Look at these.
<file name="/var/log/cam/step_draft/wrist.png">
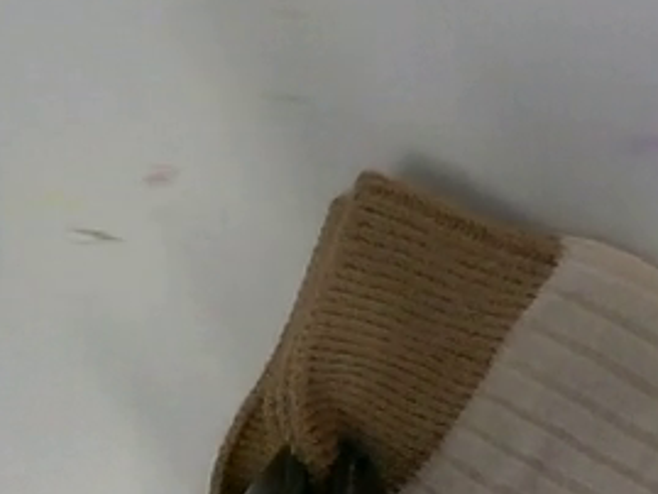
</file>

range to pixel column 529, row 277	0.130 metres
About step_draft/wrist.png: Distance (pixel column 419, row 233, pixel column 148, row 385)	0.052 metres
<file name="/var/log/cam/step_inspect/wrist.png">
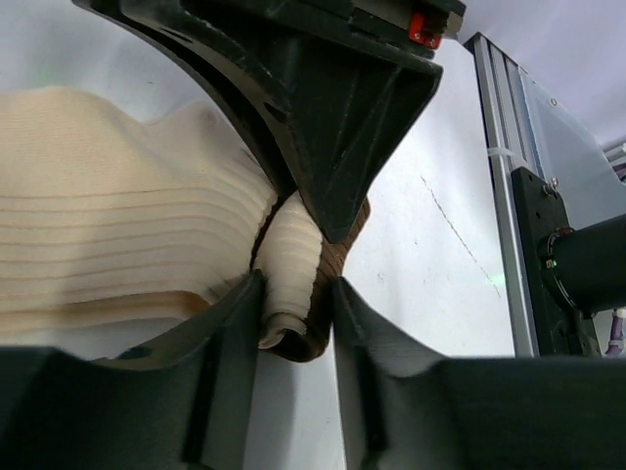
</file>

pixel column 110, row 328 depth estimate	0.129 metres
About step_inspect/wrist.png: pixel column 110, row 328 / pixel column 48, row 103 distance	0.087 metres
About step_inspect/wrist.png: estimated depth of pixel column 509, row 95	0.417 metres
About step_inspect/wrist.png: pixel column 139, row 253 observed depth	0.138 metres
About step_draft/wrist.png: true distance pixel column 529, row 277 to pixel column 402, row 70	0.032 metres
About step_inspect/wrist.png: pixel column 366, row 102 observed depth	0.128 metres
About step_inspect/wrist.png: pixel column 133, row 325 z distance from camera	0.133 metres
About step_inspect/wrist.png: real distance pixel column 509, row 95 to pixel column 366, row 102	0.368 metres
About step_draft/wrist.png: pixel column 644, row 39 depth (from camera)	0.118 metres
